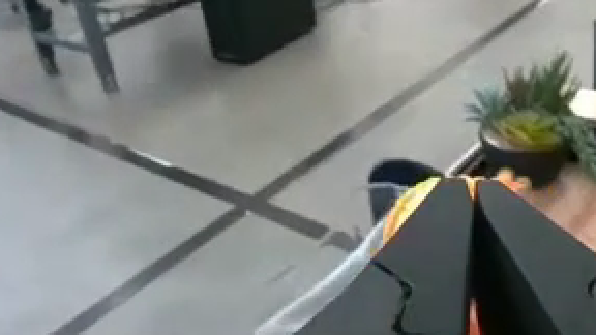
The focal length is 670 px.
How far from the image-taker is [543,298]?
0.214 feet

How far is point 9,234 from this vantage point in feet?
8.353

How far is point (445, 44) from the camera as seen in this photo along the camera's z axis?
10.882ft

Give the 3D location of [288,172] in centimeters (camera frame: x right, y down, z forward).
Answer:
(-2.4, 1.5, 254.6)

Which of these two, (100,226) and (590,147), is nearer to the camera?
(590,147)

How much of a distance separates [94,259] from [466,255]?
2.343 m

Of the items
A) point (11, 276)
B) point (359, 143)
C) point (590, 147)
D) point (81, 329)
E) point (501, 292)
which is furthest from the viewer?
point (359, 143)

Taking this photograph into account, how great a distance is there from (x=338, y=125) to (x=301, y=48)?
3.023 ft

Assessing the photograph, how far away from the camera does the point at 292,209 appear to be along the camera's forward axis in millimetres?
2327

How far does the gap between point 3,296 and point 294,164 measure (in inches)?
39.59

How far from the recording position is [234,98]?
3.205 meters

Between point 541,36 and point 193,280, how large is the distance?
6.958 ft

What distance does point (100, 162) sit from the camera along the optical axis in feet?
9.458

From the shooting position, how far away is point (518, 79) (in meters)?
0.717

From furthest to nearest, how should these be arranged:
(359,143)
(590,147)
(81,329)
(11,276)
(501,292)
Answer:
(359,143), (11,276), (81,329), (590,147), (501,292)

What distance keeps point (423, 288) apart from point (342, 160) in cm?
248.2

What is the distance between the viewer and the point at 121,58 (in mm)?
3882

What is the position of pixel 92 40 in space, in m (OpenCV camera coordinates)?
(-0.966, -0.618, 3.383)

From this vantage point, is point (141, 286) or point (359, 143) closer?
point (141, 286)

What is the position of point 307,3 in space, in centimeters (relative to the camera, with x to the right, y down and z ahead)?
(5.6, -90.1, 365.3)

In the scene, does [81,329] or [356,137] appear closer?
[81,329]

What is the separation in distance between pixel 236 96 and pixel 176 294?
134.2 centimetres

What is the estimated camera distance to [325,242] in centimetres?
214.3
